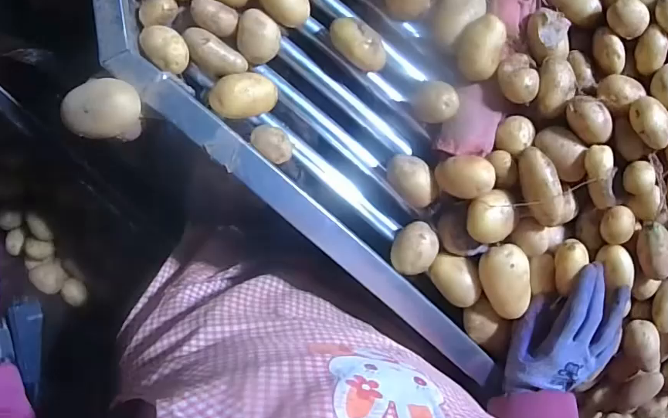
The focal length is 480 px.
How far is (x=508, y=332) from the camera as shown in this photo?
44.1cm

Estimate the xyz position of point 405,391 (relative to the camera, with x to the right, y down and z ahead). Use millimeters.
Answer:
(44, 101, 252)

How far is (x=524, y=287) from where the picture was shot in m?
0.414

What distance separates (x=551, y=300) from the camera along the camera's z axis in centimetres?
44.5

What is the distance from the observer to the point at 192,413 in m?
0.203

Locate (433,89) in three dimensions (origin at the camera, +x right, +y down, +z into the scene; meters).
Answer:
(0.090, -0.102, 0.404)

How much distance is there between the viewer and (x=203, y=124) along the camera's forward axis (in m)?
0.350

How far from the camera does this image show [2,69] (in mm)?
594

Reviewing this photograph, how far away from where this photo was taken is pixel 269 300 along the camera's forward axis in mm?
405

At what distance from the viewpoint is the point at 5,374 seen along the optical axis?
279mm

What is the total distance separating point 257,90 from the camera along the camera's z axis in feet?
1.255
